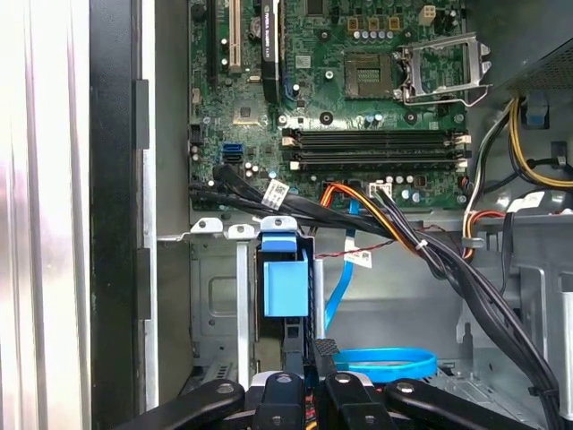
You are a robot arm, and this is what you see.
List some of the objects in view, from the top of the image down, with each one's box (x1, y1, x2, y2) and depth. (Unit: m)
green motherboard: [190, 0, 466, 210], 0.312 m
metal CPU socket bracket: [394, 33, 492, 108], 0.310 m
blue plastic latch: [525, 91, 549, 129], 0.323 m
yellow cable: [509, 99, 573, 187], 0.289 m
black cable bundle: [191, 166, 564, 430], 0.210 m
blue flat cable: [325, 200, 360, 332], 0.257 m
red wire: [463, 210, 505, 259], 0.292 m
blue plastic latch: [261, 232, 297, 253], 0.164 m
blue plastic latch: [263, 250, 309, 317], 0.168 m
blue plastic latch: [333, 348, 438, 383], 0.171 m

